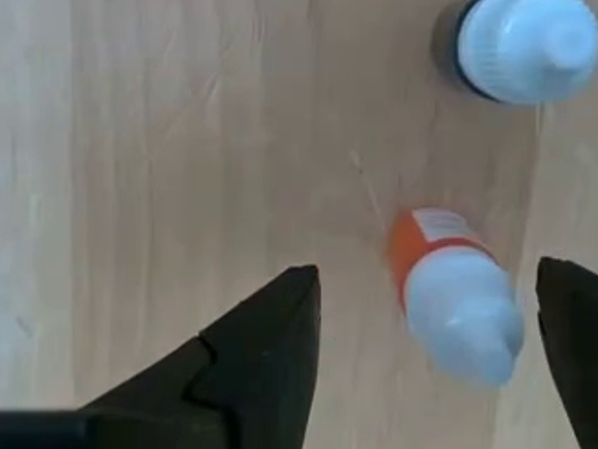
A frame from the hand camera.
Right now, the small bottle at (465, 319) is 0.025m from the gripper tips.
